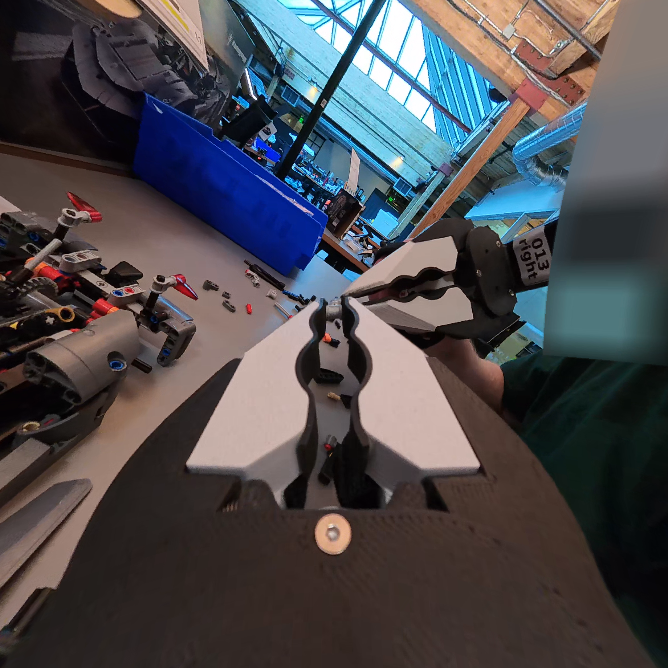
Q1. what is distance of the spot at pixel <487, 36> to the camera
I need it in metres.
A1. 3.230 m

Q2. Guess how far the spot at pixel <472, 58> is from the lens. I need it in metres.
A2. 3.336 m

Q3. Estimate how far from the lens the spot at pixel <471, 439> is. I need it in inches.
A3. 2.7 in

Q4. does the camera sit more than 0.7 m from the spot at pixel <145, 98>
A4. nope

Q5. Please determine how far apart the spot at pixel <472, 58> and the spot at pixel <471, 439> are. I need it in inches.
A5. 190.5 in

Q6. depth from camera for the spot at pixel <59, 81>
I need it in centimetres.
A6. 29.3 cm

